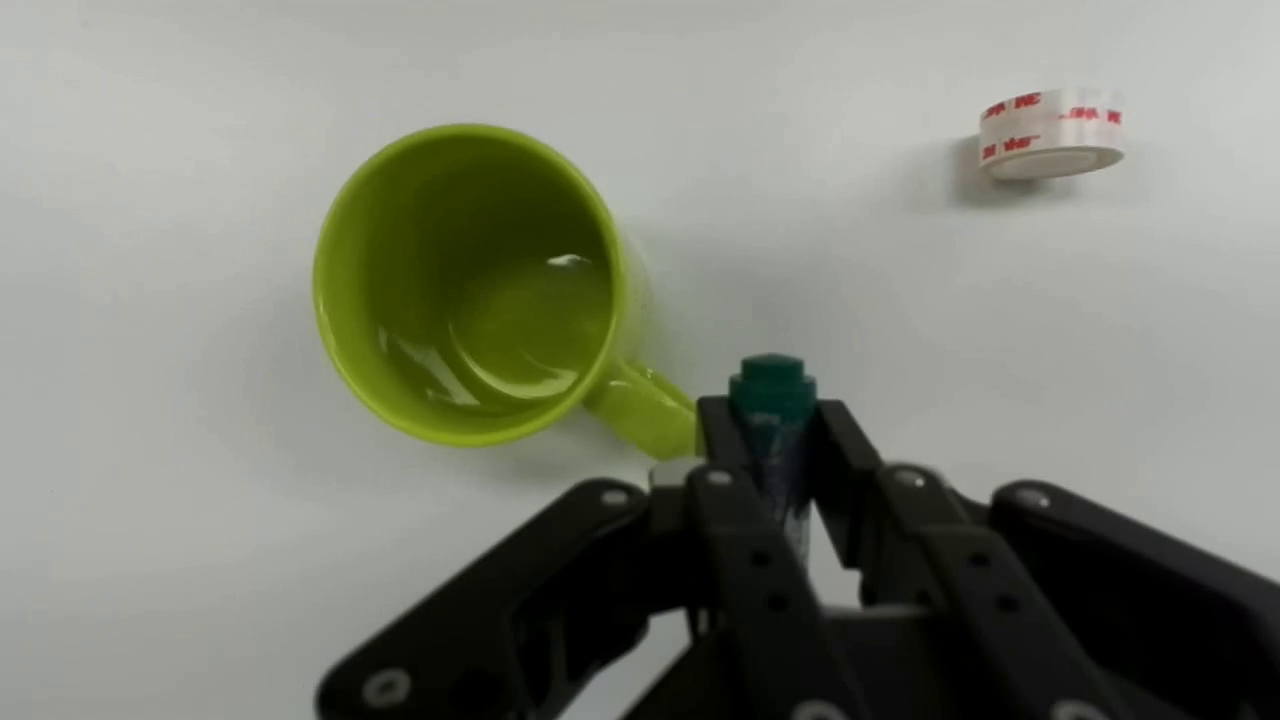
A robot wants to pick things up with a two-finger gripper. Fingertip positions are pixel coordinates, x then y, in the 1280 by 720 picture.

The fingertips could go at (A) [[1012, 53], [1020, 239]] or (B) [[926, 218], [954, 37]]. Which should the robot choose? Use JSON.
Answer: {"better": "A", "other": "misses"}

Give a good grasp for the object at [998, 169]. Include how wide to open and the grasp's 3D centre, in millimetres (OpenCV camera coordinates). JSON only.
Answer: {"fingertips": [[1033, 205], [1034, 87]], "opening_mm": 42, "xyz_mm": [138, -77, 260]}

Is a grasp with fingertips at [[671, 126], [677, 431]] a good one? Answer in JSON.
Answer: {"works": false, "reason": "slips"}

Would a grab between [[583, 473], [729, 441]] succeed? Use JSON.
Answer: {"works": false, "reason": "misses"}

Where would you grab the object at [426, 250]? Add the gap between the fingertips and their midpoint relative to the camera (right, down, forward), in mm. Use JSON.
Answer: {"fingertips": [[579, 135], [603, 437]], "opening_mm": 90, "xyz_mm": [-16, -23, 218]}

